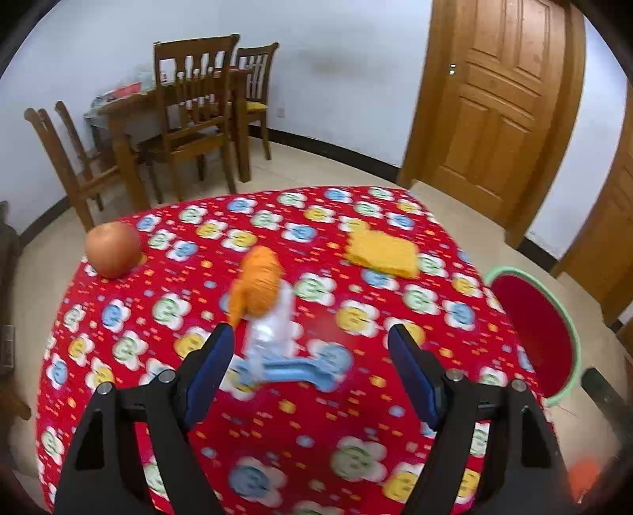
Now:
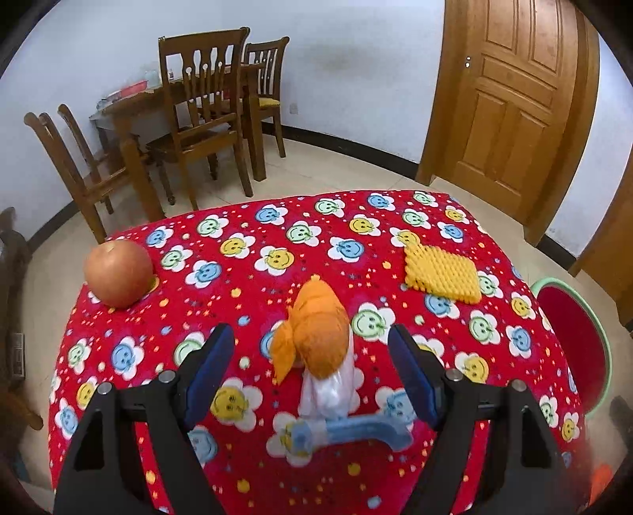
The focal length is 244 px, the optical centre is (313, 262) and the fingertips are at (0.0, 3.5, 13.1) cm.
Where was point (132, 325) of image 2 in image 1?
[121, 291]
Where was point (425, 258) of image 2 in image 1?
[369, 240]
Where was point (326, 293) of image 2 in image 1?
[266, 254]
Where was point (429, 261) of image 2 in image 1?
[373, 243]
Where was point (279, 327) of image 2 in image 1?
[234, 286]
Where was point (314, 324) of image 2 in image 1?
[252, 275]
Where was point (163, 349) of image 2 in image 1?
[146, 307]
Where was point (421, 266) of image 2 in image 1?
[364, 246]
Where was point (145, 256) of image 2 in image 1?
[136, 237]
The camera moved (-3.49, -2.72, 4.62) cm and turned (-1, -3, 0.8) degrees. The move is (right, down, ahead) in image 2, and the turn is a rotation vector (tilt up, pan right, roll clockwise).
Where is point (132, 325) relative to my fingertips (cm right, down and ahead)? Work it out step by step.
In image 1: (121, 291)
Lens distortion: too large to triangulate
Estimated depth: about 17.5 cm
Right of the camera: about -16.9 cm
Down from the camera: about 5.9 cm
From the fingertips = (right, down, depth) - fingertips = (-16.9, 5.9, 17.5) - (0.0, 3.5, 13.1) = (-16.9, 2.4, 4.4) cm
Between the fingers? no
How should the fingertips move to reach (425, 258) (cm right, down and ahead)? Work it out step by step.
In image 1: (369, 240)
Lens distortion: too large to triangulate
Estimated depth: about 21.9 cm
Right of the camera: about 10.8 cm
Down from the camera: about -0.4 cm
From the fingertips = (right, down, depth) - fingertips = (10.8, -0.4, 21.9) - (0.0, 3.5, 13.1) = (10.8, -3.9, 8.8) cm
Between the fingers? no
